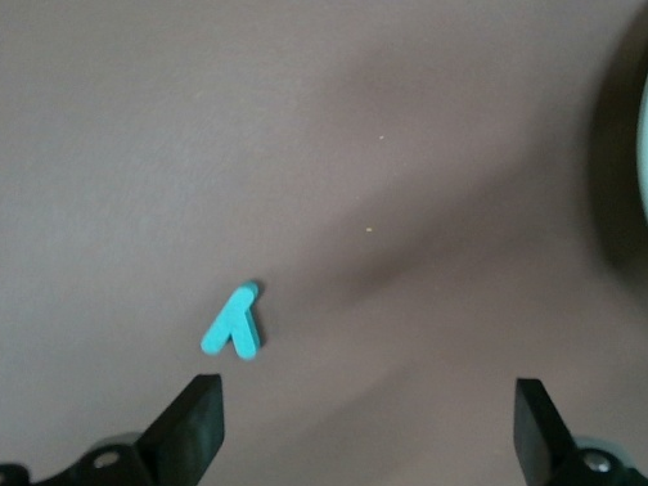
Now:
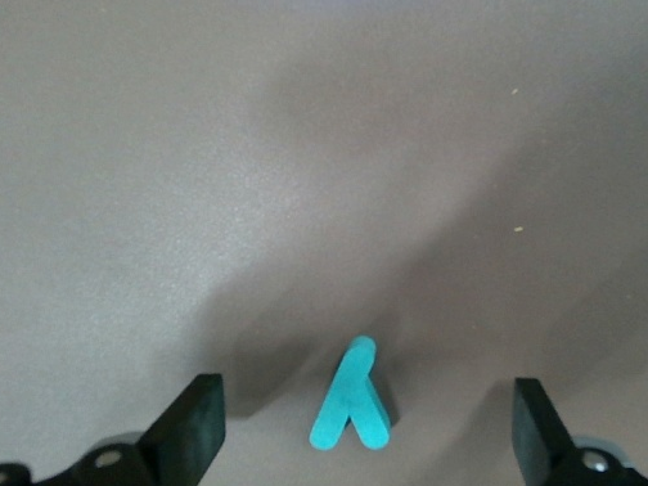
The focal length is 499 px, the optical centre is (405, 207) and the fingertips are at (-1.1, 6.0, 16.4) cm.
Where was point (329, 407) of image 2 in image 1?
[217, 325]
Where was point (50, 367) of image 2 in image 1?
[22, 264]
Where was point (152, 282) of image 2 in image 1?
[106, 219]
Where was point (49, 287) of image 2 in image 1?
[29, 207]
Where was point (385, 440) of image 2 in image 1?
[253, 354]
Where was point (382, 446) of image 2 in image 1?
[251, 358]
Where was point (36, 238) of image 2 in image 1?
[25, 171]
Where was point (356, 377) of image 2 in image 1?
[240, 309]
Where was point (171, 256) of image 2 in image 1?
[123, 204]
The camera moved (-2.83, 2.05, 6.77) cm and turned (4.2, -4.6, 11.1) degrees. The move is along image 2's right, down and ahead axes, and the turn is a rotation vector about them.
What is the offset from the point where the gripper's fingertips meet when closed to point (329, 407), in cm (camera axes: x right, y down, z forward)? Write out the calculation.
Same point in image 1: (217, 325)
Lens distortion: small
Corrected for the turn = (217, 325) rotated by (-4.2, 4.6, -11.1) degrees = (287, 391)
Shift in x = 287 − 329 = -42 px
Pixels from centre = 287 − 405 = -118 px
Depth = (focal length × move right − pixels from centre × move ahead) ÷ shift = (499 × (-2.83) − (-118) × 6.77) ÷ (-42) = (-1412.17 − (-798.86)) ÷ (-42) = -613.31 ÷ (-42) = 14.6 cm
Right of the camera = (x − centre x) × depth ÷ focal length = (329 − 405) × 14.6 ÷ 499 = -2.2 cm
Down from the camera = (y − centre y) × depth ÷ focal length = (407 − 207) × 14.6 ÷ 499 = 5.9 cm
Offset = (right, down, depth) − fingertips = (-2.2, 5.9, 14.6) − (-1.1, 6.0, 16.4) = (-1.1, -0.1, -1.8) cm
Would closing now pinch that exact spot? yes
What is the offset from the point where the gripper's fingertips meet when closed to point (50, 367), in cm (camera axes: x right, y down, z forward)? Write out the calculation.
Same point in image 1: (22, 264)
Lens distortion: small
Corrected for the turn = (22, 264) rotated by (-4.2, 4.6, -11.1) degrees = (97, 364)
Shift in x = 97 − 50 = 47 px
Pixels from centre = 97 − 405 = -308 px
Depth = (focal length × move right − pixels from centre × move ahead) ÷ shift = (499 × (-2.83) − (-308) × 6.77) ÷ 47 = (-1412.17 − (-2085.16)) ÷ 47 = 672.99 ÷ 47 = 14.3 cm
Right of the camera = (x − centre x) × depth ÷ focal length = (50 − 405) × 14.3 ÷ 499 = -10.2 cm
Down from the camera = (y − centre y) × depth ÷ focal length = (367 − 207) × 14.3 ÷ 499 = 4.6 cm
Offset = (right, down, depth) − fingertips = (-10.2, 4.6, 14.3) − (-1.1, 6.0, 16.4) = (-9.1, -1.4, -2.1) cm
Would closing now pinch that exact spot? no
